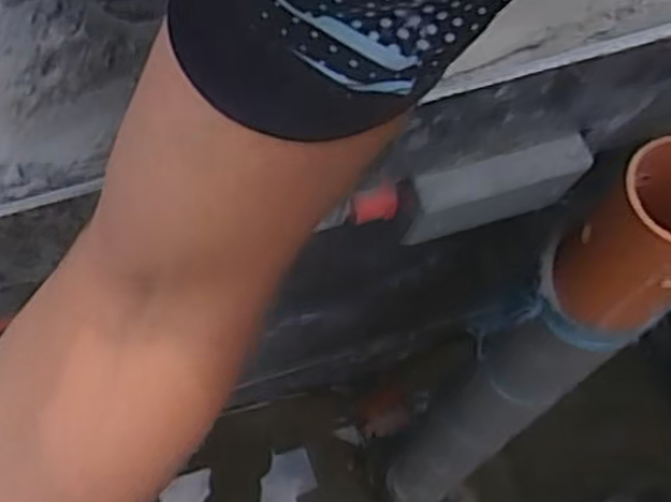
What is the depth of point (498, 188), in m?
0.54
